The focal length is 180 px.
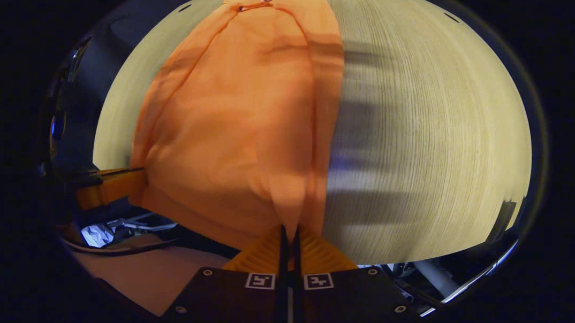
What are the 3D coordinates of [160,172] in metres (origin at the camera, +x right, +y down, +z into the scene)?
(-0.151, 0.017, 0.163)

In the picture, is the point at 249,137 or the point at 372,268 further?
the point at 249,137

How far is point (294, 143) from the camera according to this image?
0.130 m

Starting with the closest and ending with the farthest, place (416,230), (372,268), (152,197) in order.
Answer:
(372,268), (416,230), (152,197)

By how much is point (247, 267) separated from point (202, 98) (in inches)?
6.97

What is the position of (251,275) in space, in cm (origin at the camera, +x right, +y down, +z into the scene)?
(-1.8, 6.4, 6.6)

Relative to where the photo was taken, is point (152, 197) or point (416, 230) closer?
point (416, 230)

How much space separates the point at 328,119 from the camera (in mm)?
128

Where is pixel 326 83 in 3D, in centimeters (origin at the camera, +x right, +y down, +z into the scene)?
(3.3, -7.5, 12.9)

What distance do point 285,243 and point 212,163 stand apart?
0.102 meters

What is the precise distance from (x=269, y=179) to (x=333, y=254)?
0.259 ft

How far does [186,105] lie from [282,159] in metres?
0.133

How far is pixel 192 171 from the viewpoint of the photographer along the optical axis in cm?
15.2

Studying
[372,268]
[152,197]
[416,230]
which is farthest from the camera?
[152,197]

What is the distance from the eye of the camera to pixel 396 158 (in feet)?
0.411

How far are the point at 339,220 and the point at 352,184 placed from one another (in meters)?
0.037

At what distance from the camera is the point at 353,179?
0.437 feet

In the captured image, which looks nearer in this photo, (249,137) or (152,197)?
(249,137)

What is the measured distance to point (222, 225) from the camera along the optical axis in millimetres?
150

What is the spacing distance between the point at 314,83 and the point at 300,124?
4.4 cm

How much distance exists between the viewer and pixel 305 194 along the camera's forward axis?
0.130 meters

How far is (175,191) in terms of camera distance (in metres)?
0.159

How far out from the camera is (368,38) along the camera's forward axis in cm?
12.7
